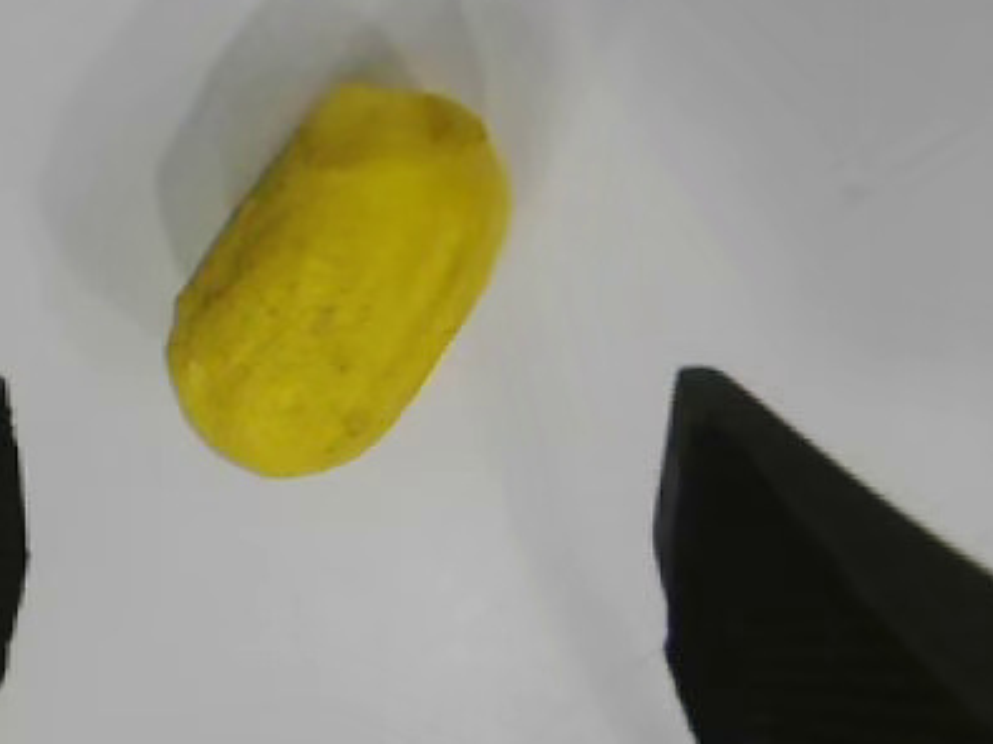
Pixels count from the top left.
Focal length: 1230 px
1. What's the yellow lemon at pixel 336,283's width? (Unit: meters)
0.041 m
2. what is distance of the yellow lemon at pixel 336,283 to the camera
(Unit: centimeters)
19.2 cm
